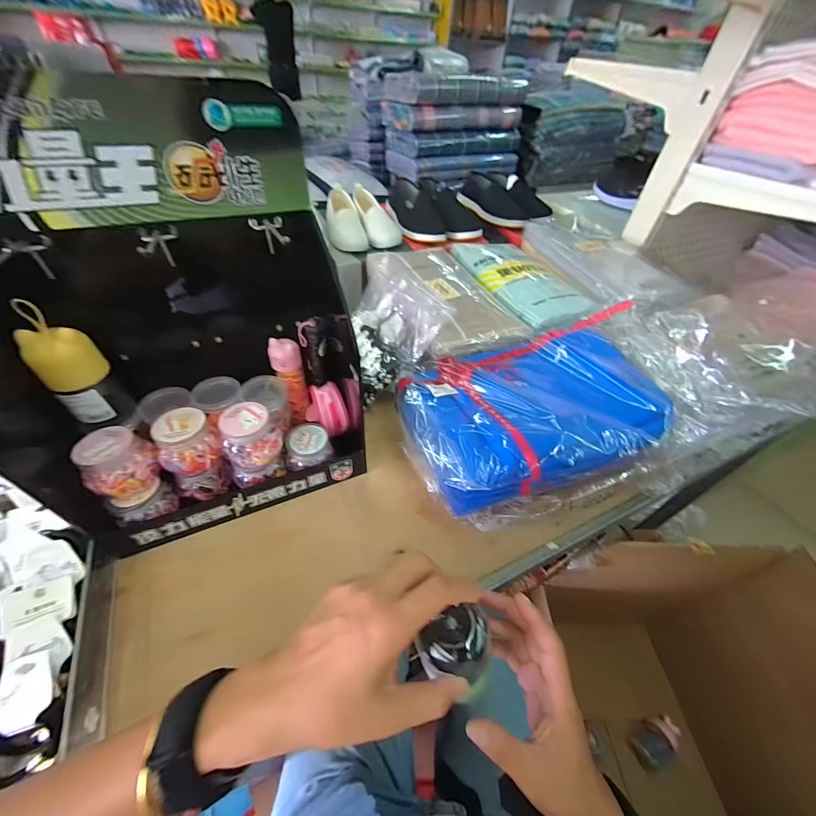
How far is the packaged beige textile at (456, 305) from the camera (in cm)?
64.0
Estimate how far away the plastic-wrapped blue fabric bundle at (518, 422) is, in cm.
46.9
